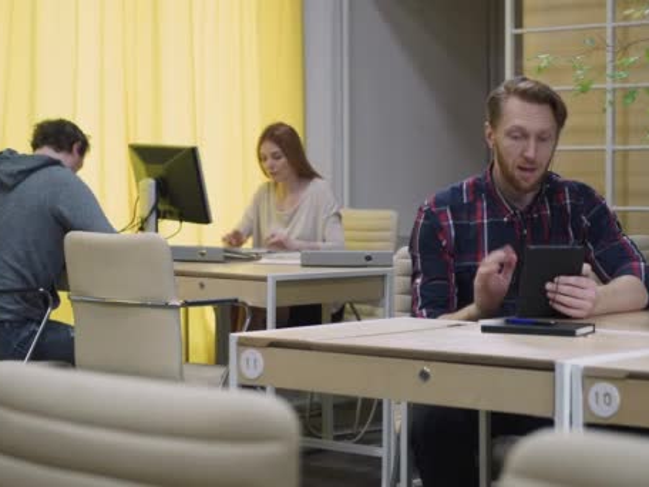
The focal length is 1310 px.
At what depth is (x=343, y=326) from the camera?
2.84 m

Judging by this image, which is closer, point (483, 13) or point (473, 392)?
point (473, 392)

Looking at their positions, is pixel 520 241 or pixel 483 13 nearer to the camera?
pixel 520 241

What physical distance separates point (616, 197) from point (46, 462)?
5.72 m

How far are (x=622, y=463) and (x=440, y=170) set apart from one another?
7817 millimetres

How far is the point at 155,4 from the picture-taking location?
653 centimetres

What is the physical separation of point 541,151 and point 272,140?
9.91 feet

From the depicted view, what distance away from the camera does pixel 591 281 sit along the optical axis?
9.63 feet

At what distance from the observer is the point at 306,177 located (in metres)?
6.27

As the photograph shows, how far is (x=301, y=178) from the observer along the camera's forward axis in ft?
20.6

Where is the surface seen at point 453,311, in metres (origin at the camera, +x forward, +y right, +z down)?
(3.24, 0.32, 0.17)

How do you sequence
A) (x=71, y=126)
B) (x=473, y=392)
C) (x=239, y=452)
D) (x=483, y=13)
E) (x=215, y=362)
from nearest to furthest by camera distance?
(x=239, y=452) < (x=473, y=392) < (x=71, y=126) < (x=215, y=362) < (x=483, y=13)

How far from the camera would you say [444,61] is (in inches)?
344

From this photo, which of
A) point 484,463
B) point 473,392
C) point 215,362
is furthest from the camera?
point 215,362

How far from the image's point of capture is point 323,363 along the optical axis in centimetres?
253

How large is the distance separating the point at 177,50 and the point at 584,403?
4.76 meters

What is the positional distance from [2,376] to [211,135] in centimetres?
550

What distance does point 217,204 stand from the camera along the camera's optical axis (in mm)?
6858

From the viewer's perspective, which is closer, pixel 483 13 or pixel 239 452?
pixel 239 452

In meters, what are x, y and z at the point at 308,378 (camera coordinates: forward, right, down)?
(2.55, -0.03, 0.26)

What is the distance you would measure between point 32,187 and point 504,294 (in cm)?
227

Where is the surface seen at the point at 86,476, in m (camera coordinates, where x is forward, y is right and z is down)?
(1.30, -0.24, 0.23)

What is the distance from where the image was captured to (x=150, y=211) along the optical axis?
17.6 feet
